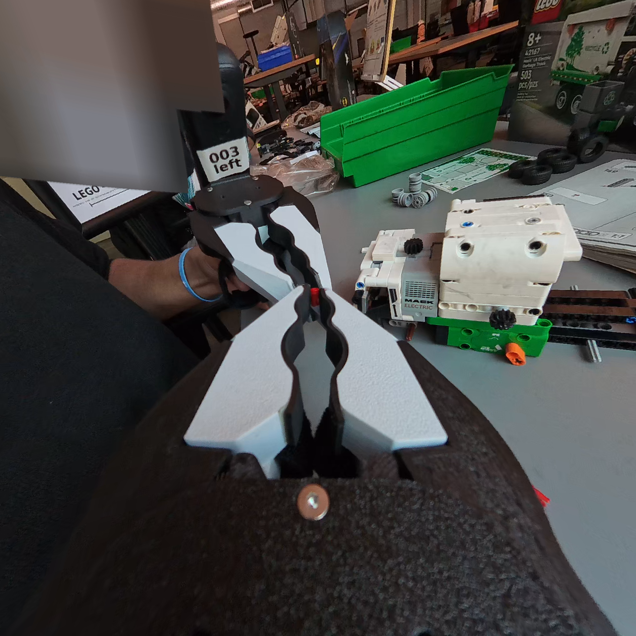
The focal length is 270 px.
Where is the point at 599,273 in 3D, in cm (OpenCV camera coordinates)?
(23.0, -3.6, 21.8)

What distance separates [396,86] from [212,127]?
115.8 cm

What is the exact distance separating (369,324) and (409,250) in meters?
0.114

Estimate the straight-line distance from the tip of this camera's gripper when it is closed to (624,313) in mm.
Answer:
190

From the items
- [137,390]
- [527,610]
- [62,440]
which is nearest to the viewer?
[527,610]

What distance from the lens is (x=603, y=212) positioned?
26.4 centimetres

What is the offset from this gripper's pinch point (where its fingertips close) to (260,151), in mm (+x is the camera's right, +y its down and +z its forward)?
(-234, -671, 945)

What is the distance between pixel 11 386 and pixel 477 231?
0.897 feet

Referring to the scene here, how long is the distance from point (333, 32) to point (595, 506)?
5.138 ft

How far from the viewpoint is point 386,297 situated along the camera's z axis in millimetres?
219

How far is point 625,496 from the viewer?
125 millimetres

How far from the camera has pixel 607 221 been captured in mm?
250

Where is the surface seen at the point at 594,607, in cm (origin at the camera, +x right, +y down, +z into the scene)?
(4.2, 4.4, 4.1)

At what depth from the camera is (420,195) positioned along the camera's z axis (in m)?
0.370

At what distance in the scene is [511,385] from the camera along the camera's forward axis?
0.571 feet

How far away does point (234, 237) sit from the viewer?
18.4 cm

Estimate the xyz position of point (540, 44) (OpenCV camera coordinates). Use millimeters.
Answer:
(312, -385, 375)

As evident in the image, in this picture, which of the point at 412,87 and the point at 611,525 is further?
the point at 412,87

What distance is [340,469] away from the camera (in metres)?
0.165

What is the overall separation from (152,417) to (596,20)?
58.7 centimetres

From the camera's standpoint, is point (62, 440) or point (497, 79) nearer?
point (62, 440)

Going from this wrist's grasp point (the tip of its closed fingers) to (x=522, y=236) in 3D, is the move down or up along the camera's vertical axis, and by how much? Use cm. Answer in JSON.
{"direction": "up", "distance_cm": 2.8}

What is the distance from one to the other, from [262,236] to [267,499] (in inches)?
7.99

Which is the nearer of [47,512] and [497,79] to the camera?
[47,512]

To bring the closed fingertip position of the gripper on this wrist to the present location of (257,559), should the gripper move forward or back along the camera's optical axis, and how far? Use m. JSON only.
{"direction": "back", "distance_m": 0.109}

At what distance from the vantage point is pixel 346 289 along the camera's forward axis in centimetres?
29.2

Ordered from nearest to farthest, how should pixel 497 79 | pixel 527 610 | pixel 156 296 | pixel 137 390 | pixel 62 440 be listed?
pixel 527 610, pixel 62 440, pixel 137 390, pixel 156 296, pixel 497 79
